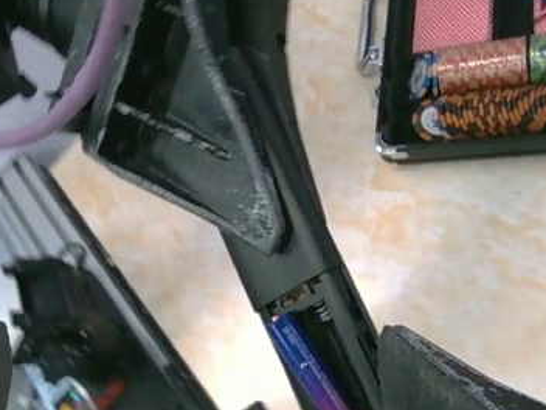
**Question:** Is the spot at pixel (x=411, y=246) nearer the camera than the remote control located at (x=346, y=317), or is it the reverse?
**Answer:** the remote control located at (x=346, y=317)

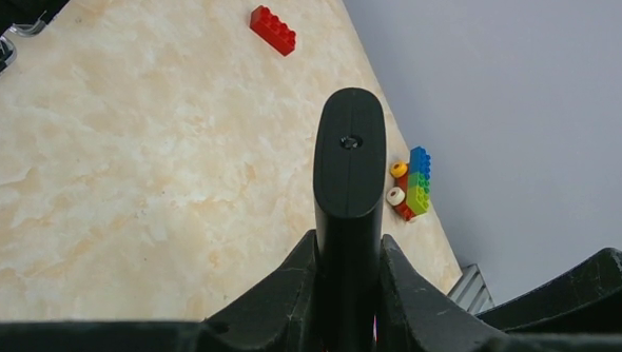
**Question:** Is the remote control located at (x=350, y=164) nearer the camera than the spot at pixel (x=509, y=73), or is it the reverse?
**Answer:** the remote control located at (x=350, y=164)

